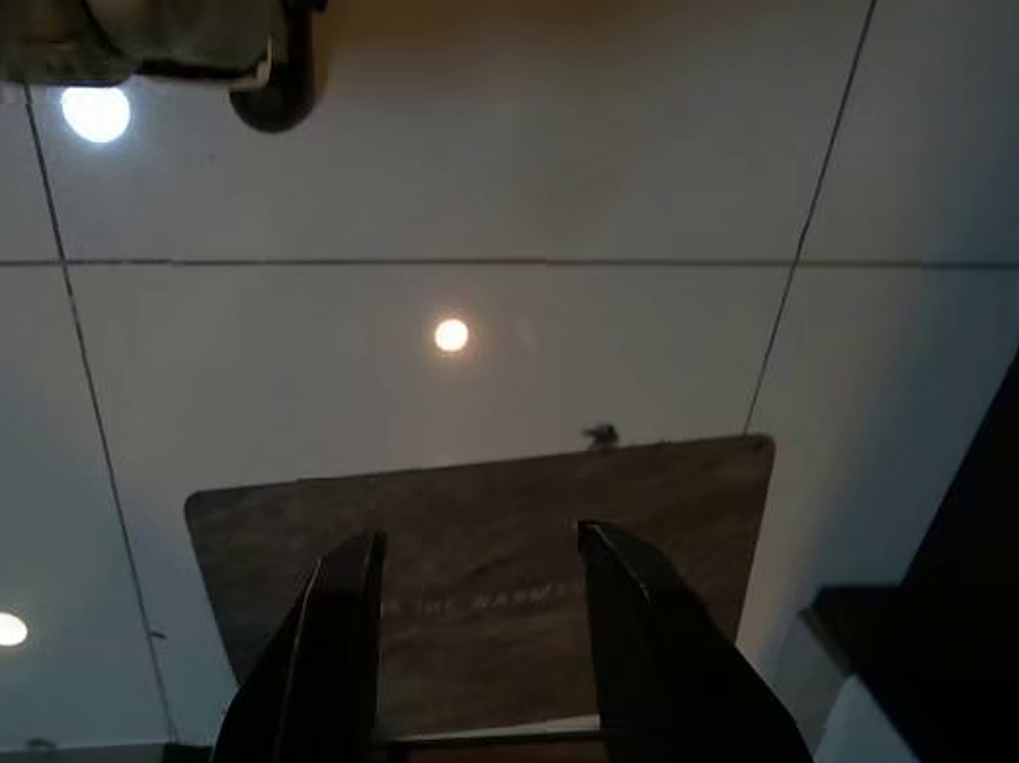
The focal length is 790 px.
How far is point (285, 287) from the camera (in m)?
0.632
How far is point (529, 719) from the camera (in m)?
0.935
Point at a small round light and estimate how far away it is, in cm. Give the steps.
Pixel: (98, 114)
Edge pixels: (63, 116), (129, 116)
Size in the image = 129 - 63 = 66 px
Real size ≈ 4.7 cm
Distance = focal length × real size / size in the image = 790 × 4.7 / 66 = 56.3 cm
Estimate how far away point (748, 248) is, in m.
0.640
